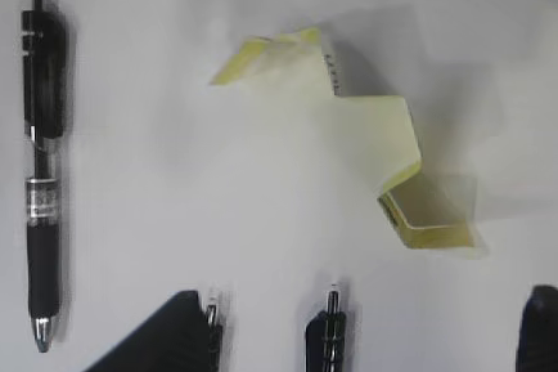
### Measure the sideways offset of the paper at x=382, y=137 from the jaws.
1.2 cm to the right to line up with the paper at x=382, y=137.

### how much further does the gripper need to advance to be level with the paper at x=382, y=137
About 12.9 cm.

